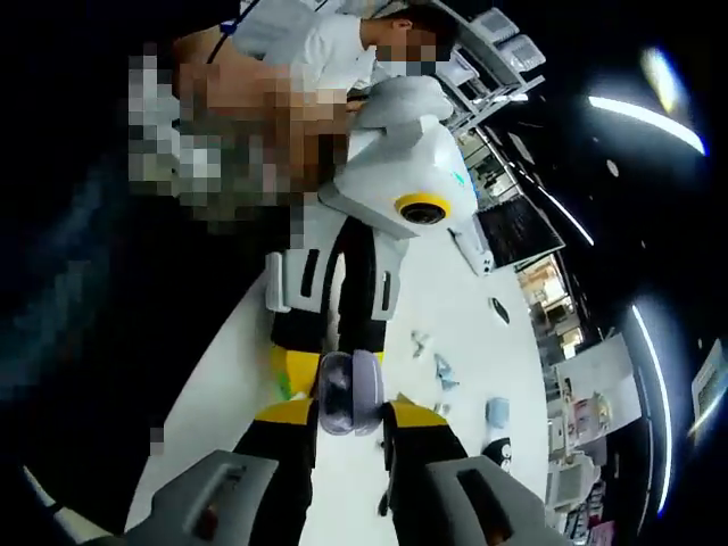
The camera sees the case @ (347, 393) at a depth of 4.7 in.
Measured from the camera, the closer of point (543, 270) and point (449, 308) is point (449, 308).
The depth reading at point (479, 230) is 28.6 in.
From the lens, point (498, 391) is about 14.3 in away.
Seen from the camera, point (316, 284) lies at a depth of 5.1 in.
